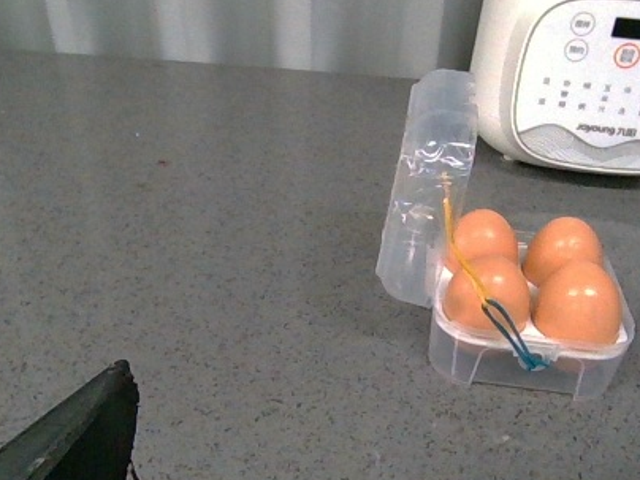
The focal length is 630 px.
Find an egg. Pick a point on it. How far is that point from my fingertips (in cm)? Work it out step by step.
Where the fingertips would meet: at (392, 387), depth ≈ 10.2 cm
Egg: at (579, 306), depth ≈ 30.6 cm
Forward = object depth - fingertip depth = 30.6 - 10.2 = 20.4 cm
Right of the fingertips ≈ 10.9 cm
Down from the fingertips ≈ 0.4 cm
Distance = √(forward² + right² + down²) = √(20.4² + 10.9² + 0.4²) = 23.1 cm
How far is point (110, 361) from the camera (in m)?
0.333
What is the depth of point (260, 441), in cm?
29.3
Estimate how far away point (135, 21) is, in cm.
77.4
